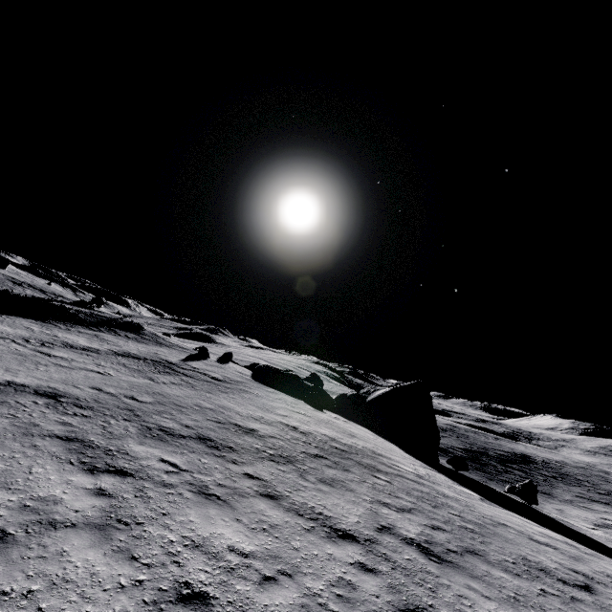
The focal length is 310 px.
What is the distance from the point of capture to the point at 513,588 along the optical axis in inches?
284

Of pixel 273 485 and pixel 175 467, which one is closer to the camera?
pixel 175 467

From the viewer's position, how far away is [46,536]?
493 cm

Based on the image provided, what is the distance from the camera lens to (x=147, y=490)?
7074 millimetres

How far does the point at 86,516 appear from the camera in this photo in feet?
18.5

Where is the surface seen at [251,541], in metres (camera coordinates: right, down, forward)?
(-1.11, 4.85, 6.30)

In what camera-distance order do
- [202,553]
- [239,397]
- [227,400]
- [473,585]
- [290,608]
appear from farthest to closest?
[239,397] → [227,400] → [473,585] → [202,553] → [290,608]

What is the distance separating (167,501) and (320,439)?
10570 mm

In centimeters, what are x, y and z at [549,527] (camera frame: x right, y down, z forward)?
(1103, 1003, 1387)

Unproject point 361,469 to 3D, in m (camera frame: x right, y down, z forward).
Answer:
(2.42, 7.04, 13.21)

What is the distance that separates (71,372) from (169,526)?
13.2m

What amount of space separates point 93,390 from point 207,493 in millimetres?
9114

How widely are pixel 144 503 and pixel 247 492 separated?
267 cm

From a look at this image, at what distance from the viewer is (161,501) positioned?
267 inches

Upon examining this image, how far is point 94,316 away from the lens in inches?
1542

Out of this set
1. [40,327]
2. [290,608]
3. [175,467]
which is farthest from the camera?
[40,327]

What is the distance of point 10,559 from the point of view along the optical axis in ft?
14.3

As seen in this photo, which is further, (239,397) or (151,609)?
(239,397)

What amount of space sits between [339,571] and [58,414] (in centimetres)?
961

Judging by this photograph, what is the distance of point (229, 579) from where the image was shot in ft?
16.9

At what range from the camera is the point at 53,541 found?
4879 mm

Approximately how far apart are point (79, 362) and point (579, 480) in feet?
237

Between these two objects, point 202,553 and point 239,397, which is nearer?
point 202,553
